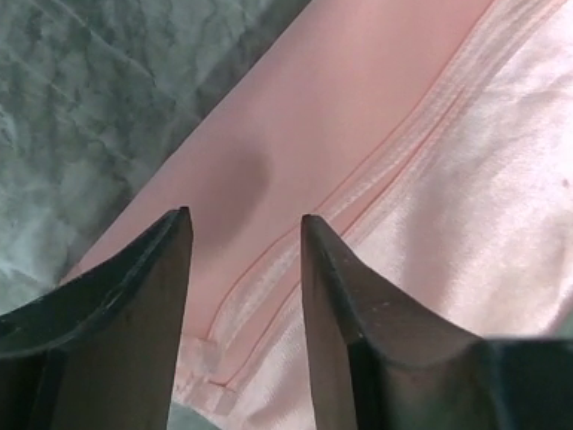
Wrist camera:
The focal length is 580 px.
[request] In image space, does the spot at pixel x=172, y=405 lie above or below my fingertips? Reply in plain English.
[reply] The spot at pixel x=172, y=405 appears below the fingertips in the image.
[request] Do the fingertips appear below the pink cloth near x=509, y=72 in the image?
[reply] Yes.
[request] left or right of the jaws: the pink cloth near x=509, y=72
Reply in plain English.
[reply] Hmm, right.
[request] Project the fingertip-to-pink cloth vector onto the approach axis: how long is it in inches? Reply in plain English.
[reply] About 3.2 in, forward only.
